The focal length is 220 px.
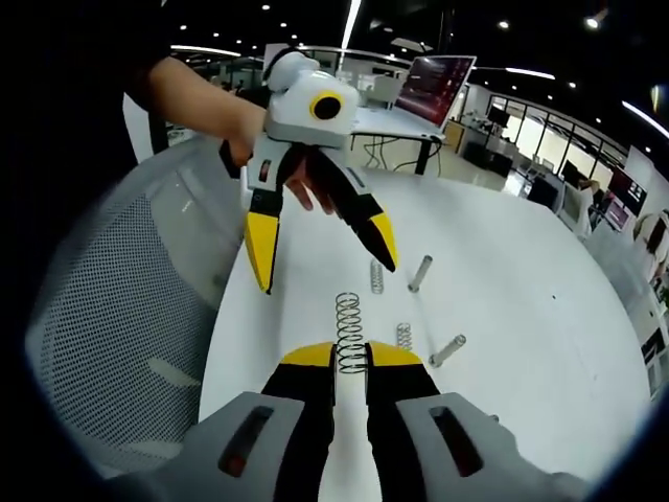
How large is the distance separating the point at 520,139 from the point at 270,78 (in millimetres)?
6347

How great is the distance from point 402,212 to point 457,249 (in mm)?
135

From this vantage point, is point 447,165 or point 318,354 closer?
point 318,354

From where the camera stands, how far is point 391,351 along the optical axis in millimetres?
94

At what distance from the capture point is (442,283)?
0.299m

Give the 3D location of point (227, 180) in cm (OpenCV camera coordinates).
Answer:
(-19.4, -11.1, 32.3)

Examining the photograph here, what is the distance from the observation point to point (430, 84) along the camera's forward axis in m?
0.473

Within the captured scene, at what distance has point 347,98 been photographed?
0.149 metres

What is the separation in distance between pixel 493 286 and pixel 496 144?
537.3 centimetres

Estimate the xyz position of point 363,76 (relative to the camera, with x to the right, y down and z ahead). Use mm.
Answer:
(485, -4171, 4259)

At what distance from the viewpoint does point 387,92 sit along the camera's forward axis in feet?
14.486

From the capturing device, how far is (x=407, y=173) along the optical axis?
0.634m

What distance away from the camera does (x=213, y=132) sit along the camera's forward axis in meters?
0.209

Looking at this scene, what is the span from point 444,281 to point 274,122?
297 millimetres

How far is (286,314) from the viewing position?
236 millimetres

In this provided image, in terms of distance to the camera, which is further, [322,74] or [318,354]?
[322,74]

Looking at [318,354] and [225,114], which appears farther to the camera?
[225,114]
